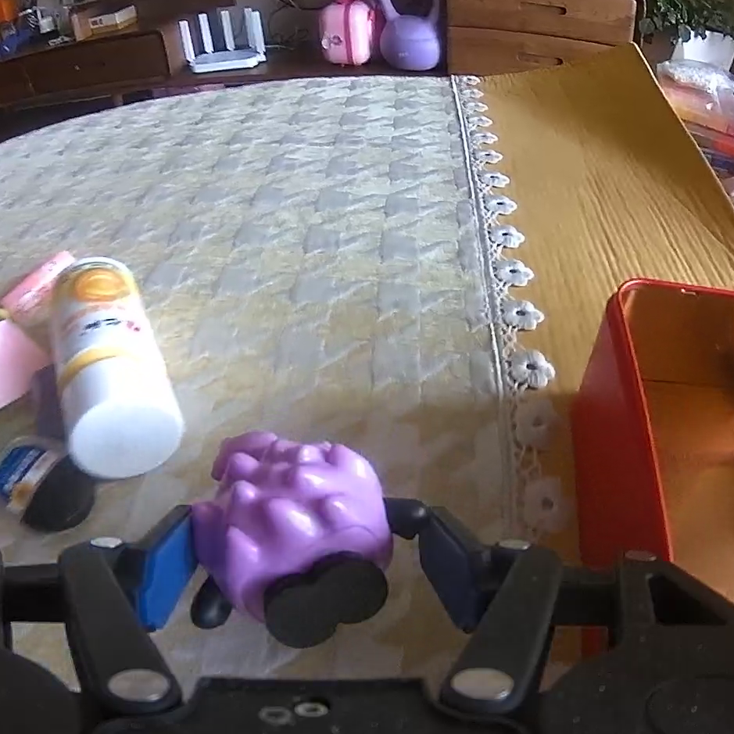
Prompt: If you faced the camera, which of your ears, left or right, would be nearer to the wooden sideboard @ 505,19?
Response: left

Prompt: Suppose the wooden sideboard @ 505,19 moved straight down the image without any sideways drift. Would it end up in the right half of the frame?
Response: yes

